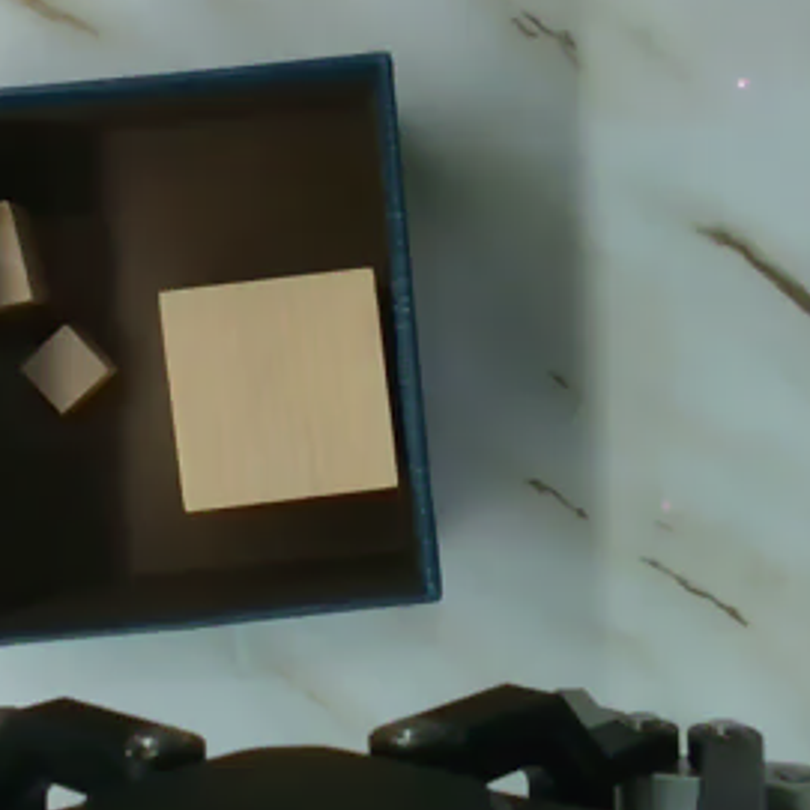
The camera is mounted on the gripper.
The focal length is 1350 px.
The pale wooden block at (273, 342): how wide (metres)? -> 0.059 metres.
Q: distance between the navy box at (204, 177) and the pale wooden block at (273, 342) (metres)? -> 0.080 metres.
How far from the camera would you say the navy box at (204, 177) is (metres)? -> 0.423 metres.
